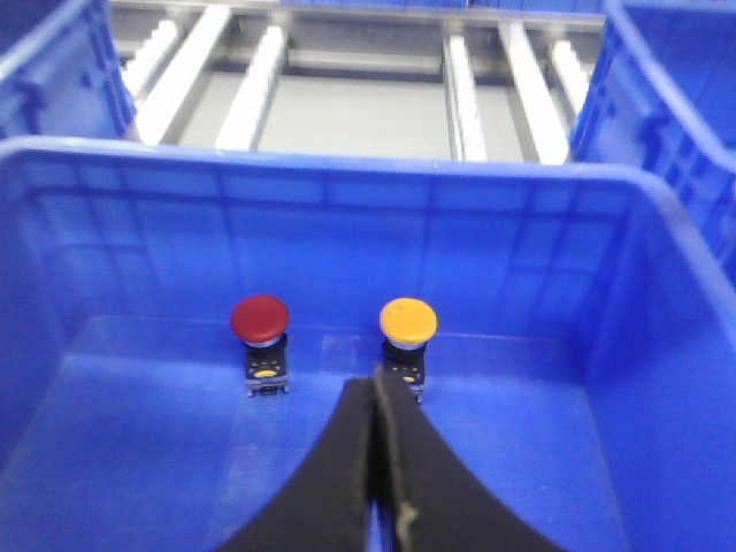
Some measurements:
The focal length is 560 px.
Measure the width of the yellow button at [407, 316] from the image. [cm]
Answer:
3.6 cm
